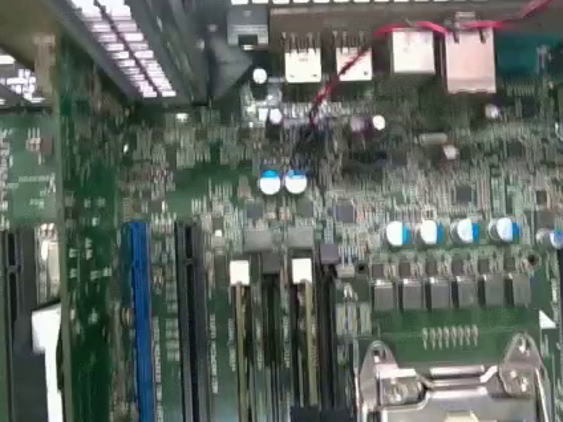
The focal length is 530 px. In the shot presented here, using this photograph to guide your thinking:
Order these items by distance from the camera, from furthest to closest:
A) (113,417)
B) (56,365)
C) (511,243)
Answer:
(511,243)
(113,417)
(56,365)

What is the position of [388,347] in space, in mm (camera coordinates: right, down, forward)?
(40, 51, 194)

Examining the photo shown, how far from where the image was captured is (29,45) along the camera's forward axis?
133mm

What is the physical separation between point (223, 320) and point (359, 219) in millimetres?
63

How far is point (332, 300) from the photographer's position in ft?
0.635

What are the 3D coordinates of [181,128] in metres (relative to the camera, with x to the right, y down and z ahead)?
(-0.037, -0.031, 0.197)

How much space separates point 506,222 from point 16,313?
0.181m

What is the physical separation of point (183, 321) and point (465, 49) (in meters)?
0.135

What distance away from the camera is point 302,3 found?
0.535 feet

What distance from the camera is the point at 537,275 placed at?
0.199m

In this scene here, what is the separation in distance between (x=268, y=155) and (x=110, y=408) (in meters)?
0.101

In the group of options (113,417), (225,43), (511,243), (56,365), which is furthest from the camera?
(511,243)

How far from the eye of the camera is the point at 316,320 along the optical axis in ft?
0.630

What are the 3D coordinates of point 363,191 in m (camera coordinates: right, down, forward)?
(0.031, -0.007, 0.198)

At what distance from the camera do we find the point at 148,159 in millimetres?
196

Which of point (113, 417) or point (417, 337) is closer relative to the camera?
point (113, 417)

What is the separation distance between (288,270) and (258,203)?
1.07 inches

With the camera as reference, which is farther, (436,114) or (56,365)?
(436,114)

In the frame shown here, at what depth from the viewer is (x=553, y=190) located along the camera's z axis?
20.1 cm

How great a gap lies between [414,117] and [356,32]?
0.041 m

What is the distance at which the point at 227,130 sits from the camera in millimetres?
198

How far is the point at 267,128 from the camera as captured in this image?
19.7 cm

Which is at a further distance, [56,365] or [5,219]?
[5,219]
